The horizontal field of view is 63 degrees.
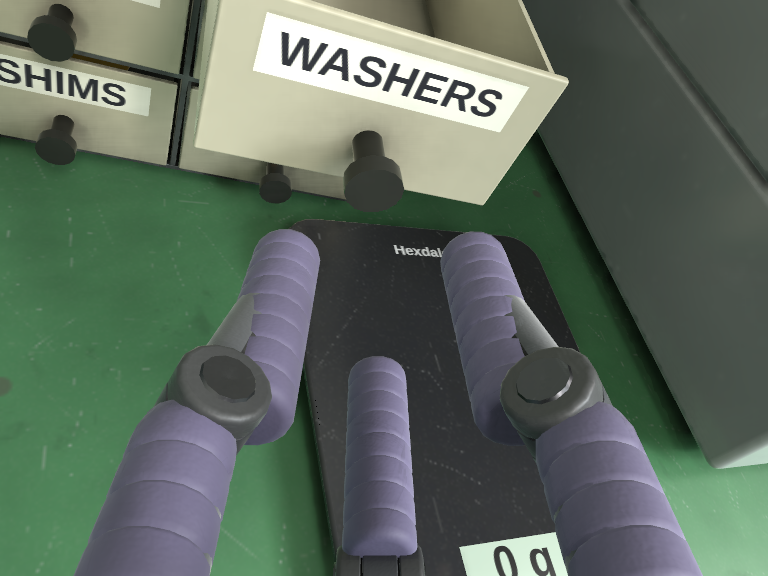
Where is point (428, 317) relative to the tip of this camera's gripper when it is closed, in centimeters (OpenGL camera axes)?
(2.5, -0.7, -20.9)

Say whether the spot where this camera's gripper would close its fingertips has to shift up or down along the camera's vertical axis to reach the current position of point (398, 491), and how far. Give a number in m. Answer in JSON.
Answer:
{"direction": "down", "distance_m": 0.029}

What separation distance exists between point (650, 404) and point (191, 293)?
28.2cm

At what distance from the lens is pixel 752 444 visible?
327 millimetres

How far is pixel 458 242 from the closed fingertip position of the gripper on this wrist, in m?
0.03

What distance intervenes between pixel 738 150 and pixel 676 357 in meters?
0.12

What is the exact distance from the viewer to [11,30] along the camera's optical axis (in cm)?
28.0

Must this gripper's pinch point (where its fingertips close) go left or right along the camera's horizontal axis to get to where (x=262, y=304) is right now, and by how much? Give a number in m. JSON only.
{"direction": "left", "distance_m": 0.020}

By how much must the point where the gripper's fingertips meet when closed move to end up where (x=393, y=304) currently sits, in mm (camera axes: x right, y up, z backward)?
(6, 0, -205)

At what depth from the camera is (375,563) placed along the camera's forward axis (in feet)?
0.37

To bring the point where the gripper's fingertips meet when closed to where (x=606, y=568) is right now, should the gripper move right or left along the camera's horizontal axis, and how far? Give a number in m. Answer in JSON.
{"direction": "right", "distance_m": 0.024}

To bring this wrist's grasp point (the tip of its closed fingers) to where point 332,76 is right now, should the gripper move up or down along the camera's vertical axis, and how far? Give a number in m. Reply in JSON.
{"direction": "up", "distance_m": 0.070}

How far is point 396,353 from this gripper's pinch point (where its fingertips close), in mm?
188

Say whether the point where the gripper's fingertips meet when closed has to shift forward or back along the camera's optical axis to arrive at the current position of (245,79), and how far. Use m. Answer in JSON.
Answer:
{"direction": "forward", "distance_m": 0.047}

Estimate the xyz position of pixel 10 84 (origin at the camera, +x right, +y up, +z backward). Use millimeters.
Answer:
(-180, 98, -300)

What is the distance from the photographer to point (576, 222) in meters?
0.48

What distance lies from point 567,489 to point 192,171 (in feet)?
1.08

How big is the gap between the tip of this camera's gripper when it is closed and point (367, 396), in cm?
1.7

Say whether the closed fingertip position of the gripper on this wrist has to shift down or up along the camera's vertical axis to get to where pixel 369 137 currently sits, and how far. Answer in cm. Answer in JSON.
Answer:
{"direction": "up", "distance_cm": 5.6}

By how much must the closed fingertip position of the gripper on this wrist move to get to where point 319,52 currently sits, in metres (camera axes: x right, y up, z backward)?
(-0.017, 0.074, -0.042)
